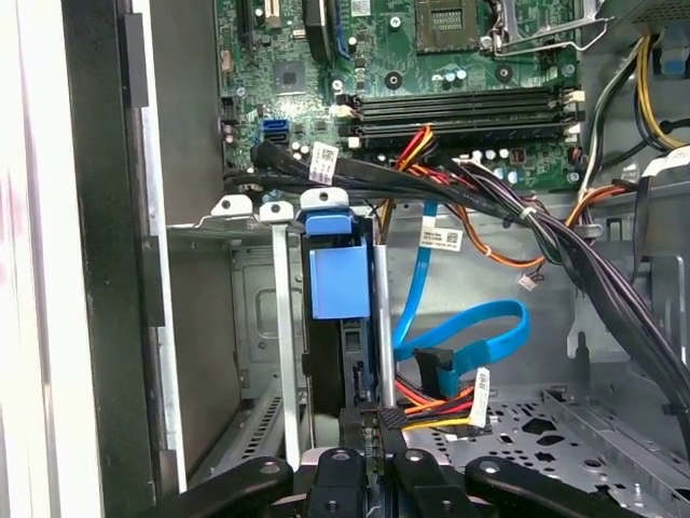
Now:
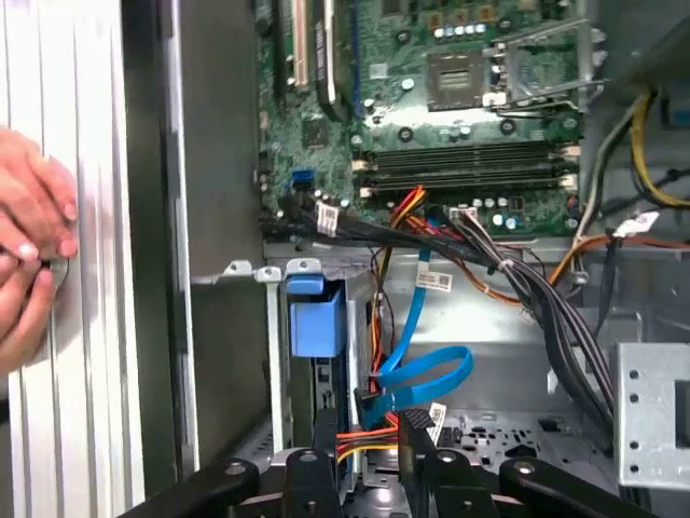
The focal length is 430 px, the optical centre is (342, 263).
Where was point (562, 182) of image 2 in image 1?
[568, 129]
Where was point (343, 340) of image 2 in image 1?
[373, 296]
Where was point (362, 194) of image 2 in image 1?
[350, 145]
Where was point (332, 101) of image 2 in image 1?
[323, 24]
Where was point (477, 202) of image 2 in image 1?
[477, 154]
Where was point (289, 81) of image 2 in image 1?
[257, 13]
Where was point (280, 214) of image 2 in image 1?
[251, 170]
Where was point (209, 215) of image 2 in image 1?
[173, 156]
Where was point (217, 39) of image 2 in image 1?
out of view
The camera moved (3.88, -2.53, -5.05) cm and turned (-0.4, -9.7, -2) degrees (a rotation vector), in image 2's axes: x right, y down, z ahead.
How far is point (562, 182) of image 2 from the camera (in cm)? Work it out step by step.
Same point in image 1: (568, 129)
Lens distortion: small
Without the rotation = (568, 129) rotated by (0.4, 9.7, 2) degrees = (677, 120)
Disparity in x = 677 - 562 = 115 px
Pixels from centre = 677 - 342 = 335 px
Depth = (focal length × move right - pixels from centre × move ahead) / disparity = (430 × 3.88 - 335 × (-5.05)) / 115 = (1668.4 - (-1691.75)) / 115 = 3360.15 / 115 = 29.2 cm
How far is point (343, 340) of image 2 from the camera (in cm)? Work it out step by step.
Same point in image 1: (373, 296)
Lens distortion: small
Without the rotation = (373, 296) rotated by (0.4, 9.7, 2) degrees = (447, 296)
Disparity in x = 447 - 343 = 104 px
Pixels from centre = 447 - 342 = 105 px
Depth = (focal length × move right - pixels from centre × move ahead) / disparity = (430 × 3.88 - 105 × (-5.05)) / 104 = (1668.4 - (-530.25)) / 104 = 2198.65 / 104 = 21.1 cm
